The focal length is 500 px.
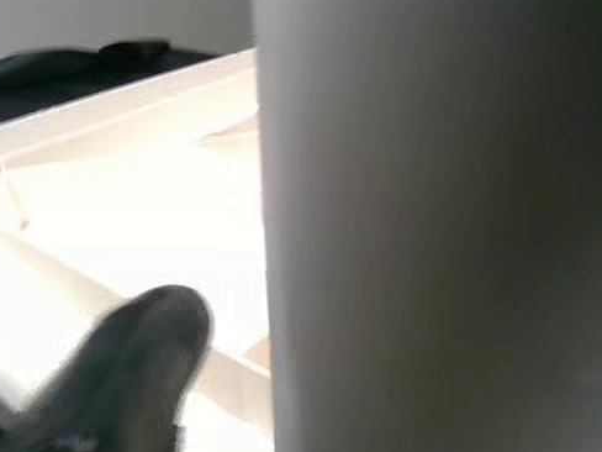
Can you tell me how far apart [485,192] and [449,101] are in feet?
0.045

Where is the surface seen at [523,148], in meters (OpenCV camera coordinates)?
(0.030, -0.010, 0.067)

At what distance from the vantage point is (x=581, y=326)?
7.9 centimetres

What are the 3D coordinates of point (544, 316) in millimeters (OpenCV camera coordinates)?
(38, 14, 78)

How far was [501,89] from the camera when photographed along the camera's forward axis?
6.5 cm

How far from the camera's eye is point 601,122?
0.065m

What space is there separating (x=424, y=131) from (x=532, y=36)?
0.056ft

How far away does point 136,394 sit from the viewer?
0.068m

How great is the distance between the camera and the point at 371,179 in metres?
0.075

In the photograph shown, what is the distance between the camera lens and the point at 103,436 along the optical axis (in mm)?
59

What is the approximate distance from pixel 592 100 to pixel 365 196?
0.032 m

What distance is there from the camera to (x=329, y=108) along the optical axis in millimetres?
73

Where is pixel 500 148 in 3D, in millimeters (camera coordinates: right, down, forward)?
(27, -10, 68)

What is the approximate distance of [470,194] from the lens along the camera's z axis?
0.071 m

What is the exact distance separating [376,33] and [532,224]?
0.035 meters

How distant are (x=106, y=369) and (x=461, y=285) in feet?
0.178

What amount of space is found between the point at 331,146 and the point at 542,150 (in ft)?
0.096

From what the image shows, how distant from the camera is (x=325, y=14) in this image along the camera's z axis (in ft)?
0.218
